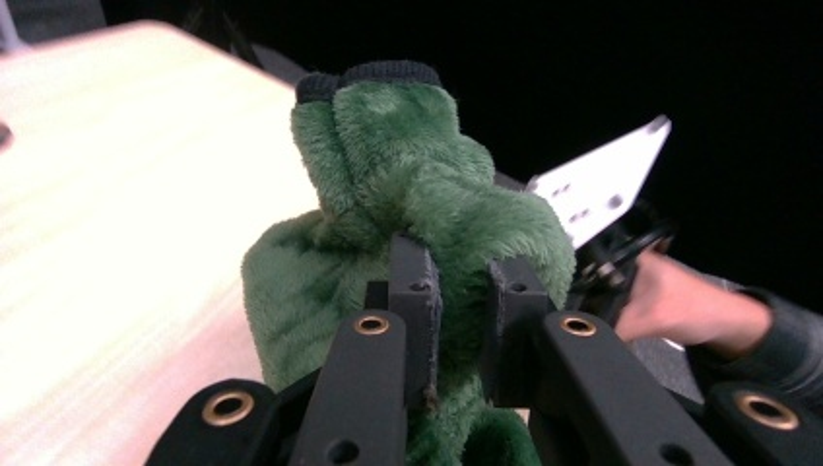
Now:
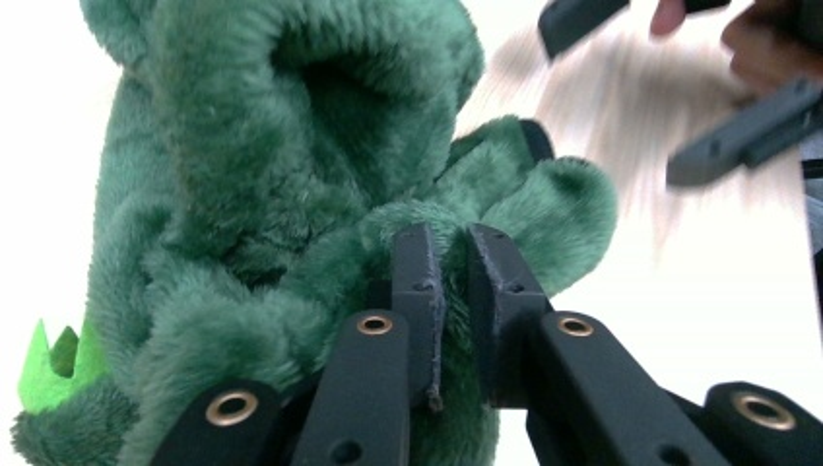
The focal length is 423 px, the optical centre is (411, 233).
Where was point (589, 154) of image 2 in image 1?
hidden
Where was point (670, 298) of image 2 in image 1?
out of view
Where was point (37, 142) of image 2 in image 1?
[123, 390]
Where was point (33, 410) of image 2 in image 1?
out of view
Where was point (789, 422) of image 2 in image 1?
on the gripper
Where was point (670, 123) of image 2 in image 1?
hidden
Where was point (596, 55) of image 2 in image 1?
hidden
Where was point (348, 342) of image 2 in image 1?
on the gripper
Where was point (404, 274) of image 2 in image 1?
on the gripper
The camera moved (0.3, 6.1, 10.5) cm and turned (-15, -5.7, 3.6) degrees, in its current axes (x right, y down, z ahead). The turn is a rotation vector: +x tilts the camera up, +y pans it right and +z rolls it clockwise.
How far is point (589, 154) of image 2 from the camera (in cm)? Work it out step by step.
Match in image 1: hidden, so can't triangulate
Depth by eye ≈ 18.8 cm
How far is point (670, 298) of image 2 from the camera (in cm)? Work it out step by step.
Match in image 1: out of view, so can't triangulate
Depth by eye ≈ 15.7 cm
